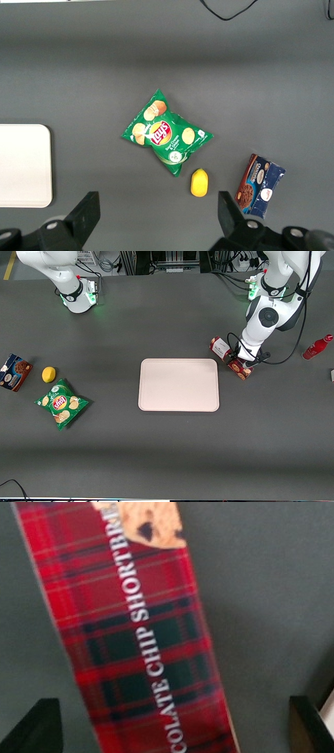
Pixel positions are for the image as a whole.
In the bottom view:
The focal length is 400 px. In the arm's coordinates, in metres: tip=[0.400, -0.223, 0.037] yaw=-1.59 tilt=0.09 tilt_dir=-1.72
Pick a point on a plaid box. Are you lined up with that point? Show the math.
Plaid box: pixel (139, 627)
Going straight down, the gripper lands at: (171, 698)
Error right in the image ≈ -0.009 m
Error up in the image ≈ 0.048 m
Image right, in the arm's axes = (cos(yaw), sin(yaw)) = (cos(-1.59), sin(-1.59)) = (-0.019, -1.000)
Image up, in the arm's axes = (-sin(yaw), cos(yaw)) = (1.000, -0.019)
Move = error right · image right + error up · image up = -0.009 · (-0.019, -1.000) + 0.048 · (1.000, -0.019) = (0.048, 0.008) m
Target = tip + move = (0.400, -0.223) + (0.048, 0.008) = (0.448, -0.215) m
Distance to move = √(0.048² + 0.008²) = 0.049 m
Lined up (within 0.02 m)? 0.049 ≥ 0.02, so no
